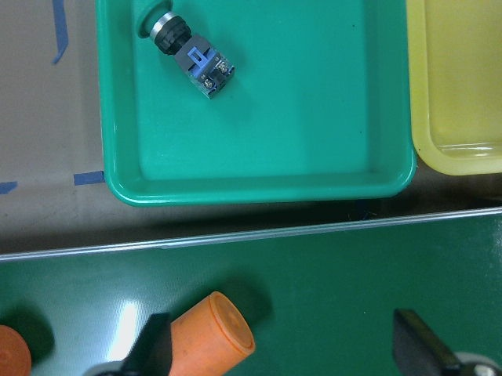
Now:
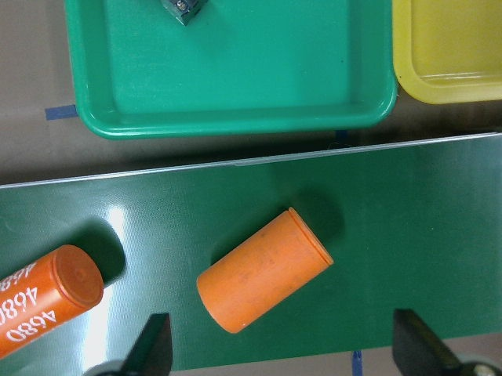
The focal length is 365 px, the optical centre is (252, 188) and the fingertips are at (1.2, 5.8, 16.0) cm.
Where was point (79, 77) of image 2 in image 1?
[109, 146]
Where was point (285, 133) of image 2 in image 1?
[305, 201]
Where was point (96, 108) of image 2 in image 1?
[122, 177]
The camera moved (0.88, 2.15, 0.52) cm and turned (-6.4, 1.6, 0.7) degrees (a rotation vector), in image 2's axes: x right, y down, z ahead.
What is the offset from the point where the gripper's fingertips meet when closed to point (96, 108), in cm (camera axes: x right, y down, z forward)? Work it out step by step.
Same point in image 1: (122, 177)
Lens distortion: small
With the camera's turn undone = (122, 177) rotated by (6.4, -1.6, -0.7) degrees = (109, 137)
Parallax in y = 137 - 108 = 29 px
Pixels from centre = 137 - 188 = -51 px
Depth = (focal length × move down - pixels from centre × move ahead) / parallax = (365 × 2.15 - (-51) × 0.52) / 29 = (784.75 - (-26.52)) / 29 = 811.27 / 29 = 28.0 cm
Right of the camera = (x - centre x) × depth / focal length = (96 - 252) × 28.0 / 365 = -12.0 cm
Down from the camera = (y - centre y) × depth / focal length = (108 - 188) × 28.0 / 365 = -6.1 cm
Offset = (right, down, depth) - fingertips = (-12.0, -6.1, 28.0) - (1.2, 5.8, 16.0) = (-13.2, -11.9, 12.0) cm
If I closed now, would that point be between the fingertips? no
